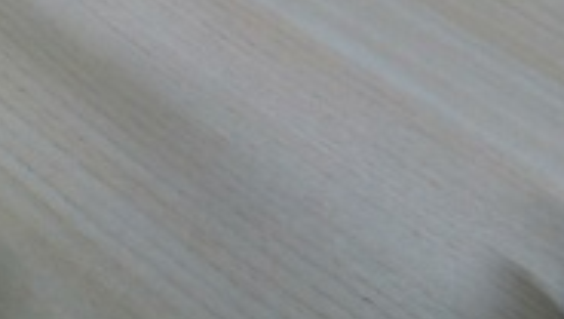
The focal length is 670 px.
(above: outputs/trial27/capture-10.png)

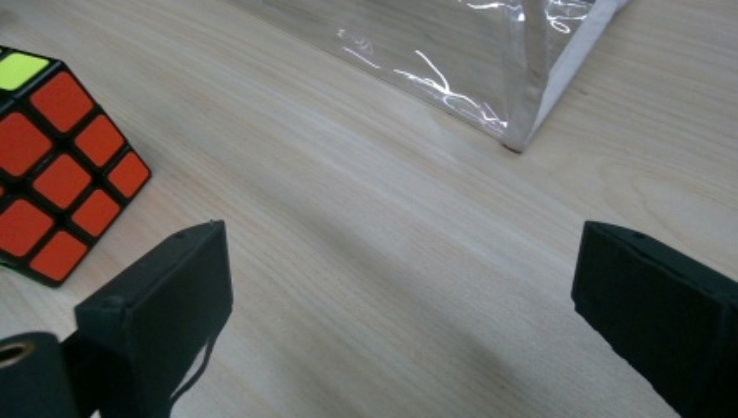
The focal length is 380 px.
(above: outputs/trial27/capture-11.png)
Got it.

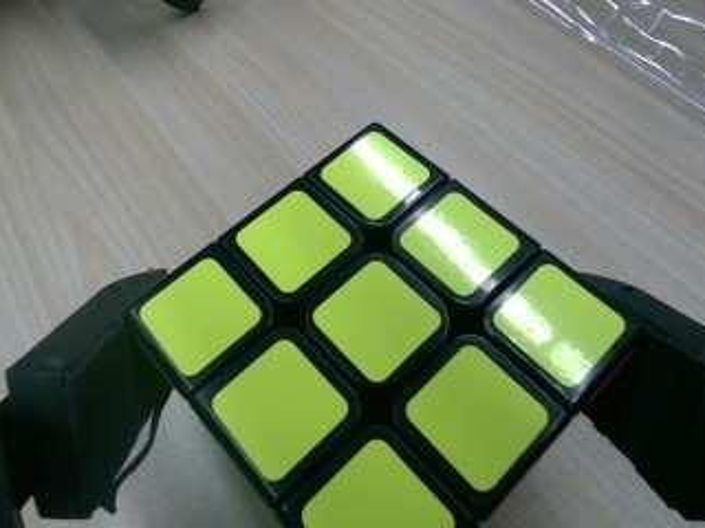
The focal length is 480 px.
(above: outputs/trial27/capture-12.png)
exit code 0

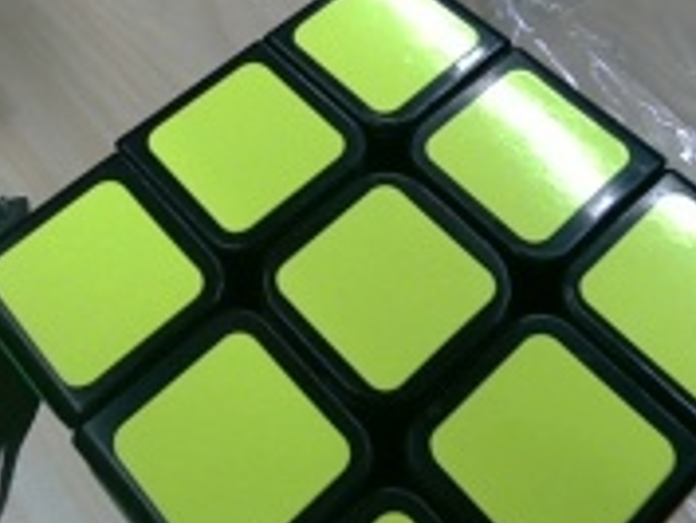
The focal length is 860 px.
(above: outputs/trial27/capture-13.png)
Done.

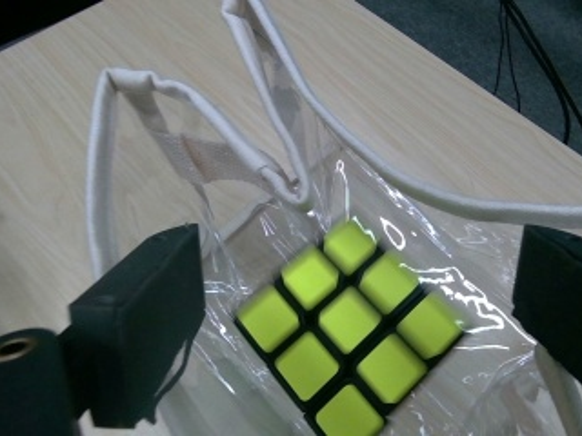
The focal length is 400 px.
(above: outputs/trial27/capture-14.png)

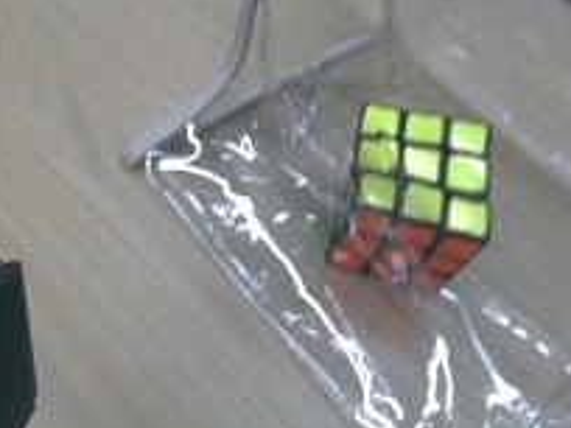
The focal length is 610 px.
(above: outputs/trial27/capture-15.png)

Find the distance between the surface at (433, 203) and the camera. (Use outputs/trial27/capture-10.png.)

110 millimeters.

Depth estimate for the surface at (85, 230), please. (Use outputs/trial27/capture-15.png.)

276 millimeters.

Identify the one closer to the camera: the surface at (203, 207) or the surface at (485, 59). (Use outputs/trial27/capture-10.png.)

The surface at (203, 207).

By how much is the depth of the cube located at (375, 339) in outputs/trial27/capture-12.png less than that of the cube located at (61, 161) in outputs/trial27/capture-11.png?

55 millimeters.

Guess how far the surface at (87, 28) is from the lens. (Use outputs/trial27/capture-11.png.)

224 millimeters.

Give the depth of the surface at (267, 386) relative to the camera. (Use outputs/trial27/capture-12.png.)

63 millimeters.

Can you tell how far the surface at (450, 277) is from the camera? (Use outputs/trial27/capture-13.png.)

73 millimeters.

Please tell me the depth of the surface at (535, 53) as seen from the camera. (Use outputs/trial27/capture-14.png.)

1237 millimeters.

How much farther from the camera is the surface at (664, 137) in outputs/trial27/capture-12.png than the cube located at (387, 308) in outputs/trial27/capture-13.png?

90 millimeters.

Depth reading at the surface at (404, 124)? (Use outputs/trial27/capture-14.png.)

358 millimeters.

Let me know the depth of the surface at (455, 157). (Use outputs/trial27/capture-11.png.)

164 millimeters.

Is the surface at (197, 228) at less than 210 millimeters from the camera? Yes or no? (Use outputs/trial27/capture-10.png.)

Yes.

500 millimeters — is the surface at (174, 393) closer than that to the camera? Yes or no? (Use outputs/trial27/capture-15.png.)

Yes.

